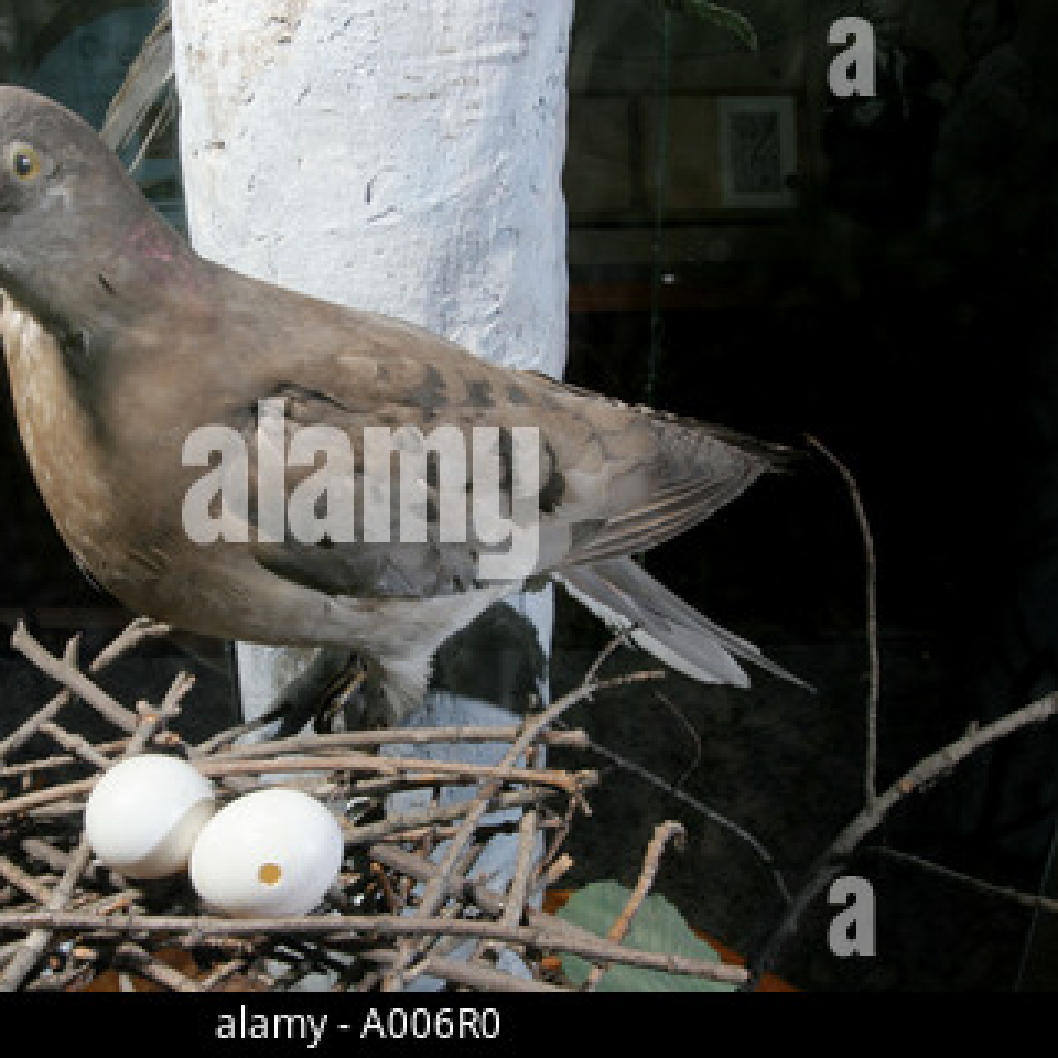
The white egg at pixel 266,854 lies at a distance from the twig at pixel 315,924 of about 20 mm.
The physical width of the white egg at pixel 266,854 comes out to 31 mm.
